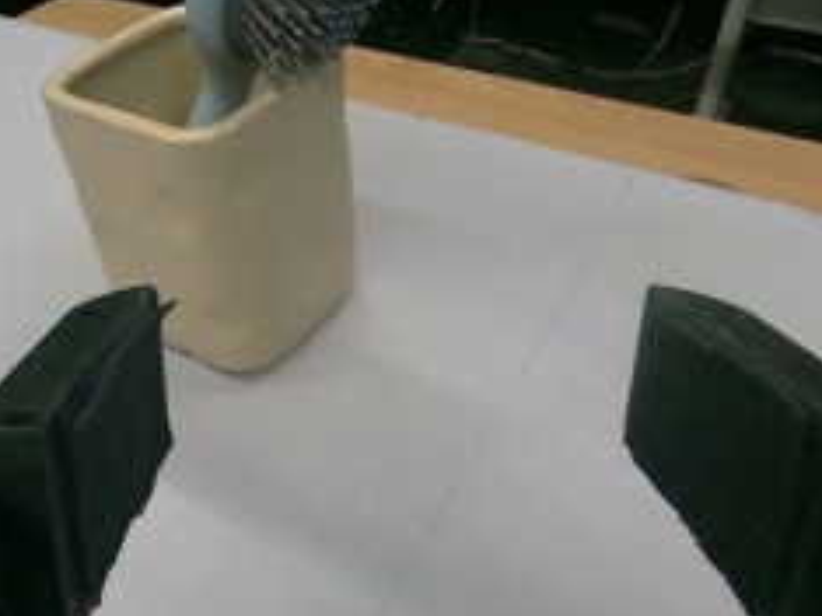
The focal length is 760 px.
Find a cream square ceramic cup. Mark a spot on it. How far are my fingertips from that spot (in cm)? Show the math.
Where the fingertips would meet: pixel (398, 362), depth ~ 11.2 cm
Cream square ceramic cup: pixel (218, 204), depth ~ 23.2 cm
Ahead = object depth - fingertip depth = 23.2 - 11.2 = 12.0 cm
Right of the fingertips ~ -4.5 cm
Down from the fingertips ~ -4.1 cm
Distance = sqrt(ahead**2 + right**2 + down**2) = sqrt(12.0**2 + (-4.5)**2 + (-4.1)**2) = 13.5 cm
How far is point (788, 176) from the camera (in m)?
0.39
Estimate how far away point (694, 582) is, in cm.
22.1
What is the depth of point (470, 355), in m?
0.29
